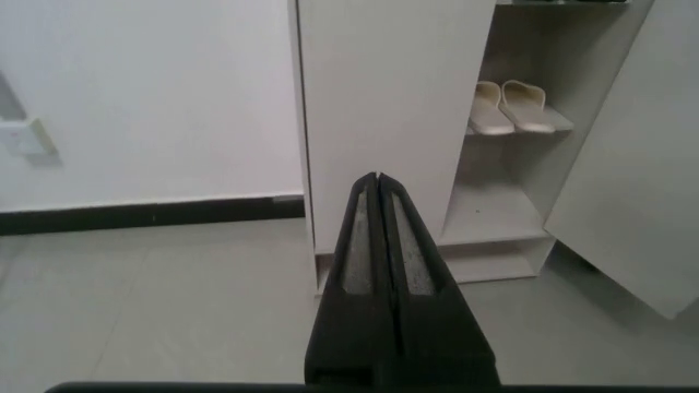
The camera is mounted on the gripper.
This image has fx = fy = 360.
Q: Depth-wise, pixel (517, 361) or pixel (390, 151): which comes first?
A: pixel (390, 151)
Q: How far from pixel (517, 361) is pixel (233, 63) (meters)? Number only.
A: 0.728
Q: What's the distance from my viewpoint to pixel (233, 63) (meters)? Number only.
A: 0.639
Q: Given pixel (323, 27) and pixel (20, 93), return the one farther from the camera.
A: pixel (20, 93)
